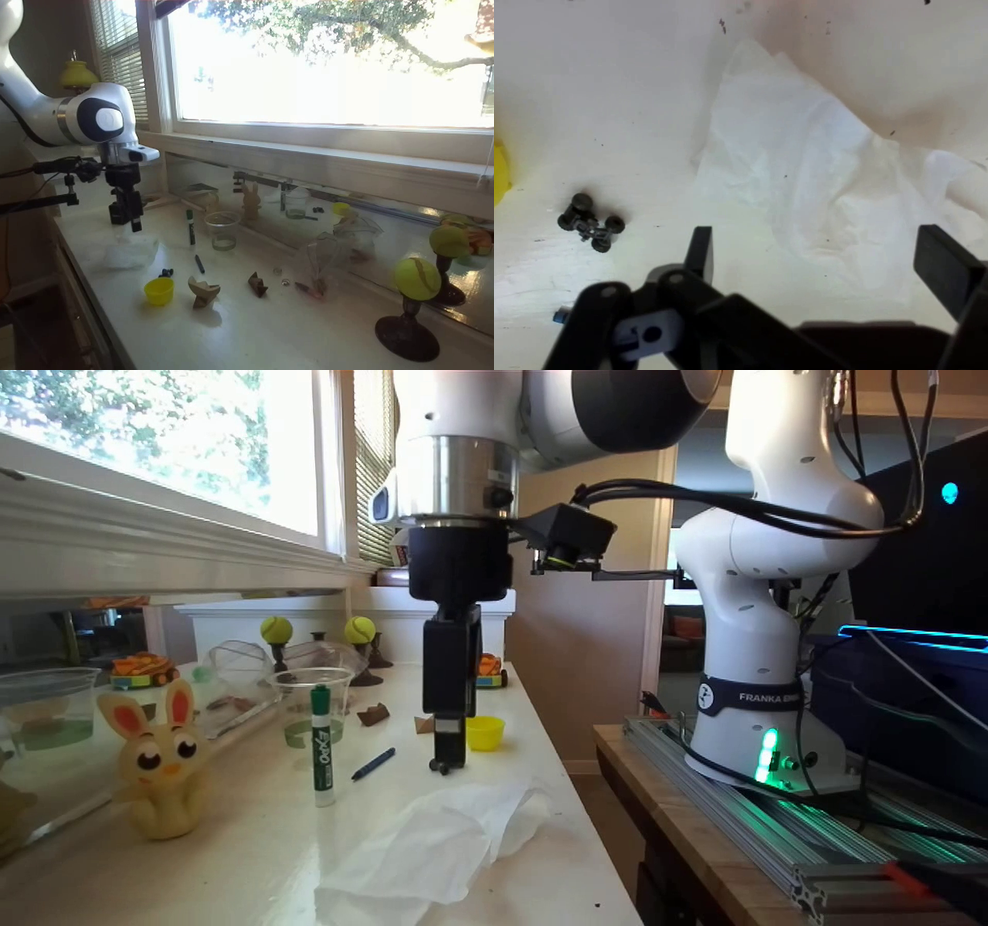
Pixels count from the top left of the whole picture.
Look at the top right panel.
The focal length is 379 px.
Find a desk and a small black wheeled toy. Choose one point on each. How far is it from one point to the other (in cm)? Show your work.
Desk: at (628, 92), depth ~ 23.5 cm
Small black wheeled toy: at (589, 222), depth ~ 25.2 cm
Difference across the image ~ 8.7 cm
Depth difference = 25.2 - 23.5 = 1.7 cm
Distance = sqrt(difference across the image**2 + depth difference**2) = sqrt(8.7**2 + 1.7**2) = 8.9 cm
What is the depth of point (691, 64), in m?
0.23
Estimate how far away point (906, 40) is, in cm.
22.0
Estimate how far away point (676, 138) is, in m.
0.24
